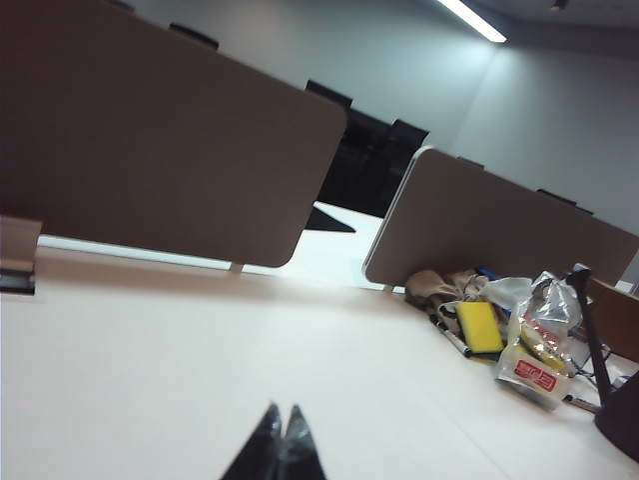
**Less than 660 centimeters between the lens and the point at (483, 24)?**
Yes.

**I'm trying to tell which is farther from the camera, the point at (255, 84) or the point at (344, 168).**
The point at (344, 168).

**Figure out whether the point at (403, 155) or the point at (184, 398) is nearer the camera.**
The point at (184, 398).

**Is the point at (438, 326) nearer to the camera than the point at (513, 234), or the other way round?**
The point at (438, 326).

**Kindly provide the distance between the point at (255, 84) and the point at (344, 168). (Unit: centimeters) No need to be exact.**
Approximately 206 centimeters.

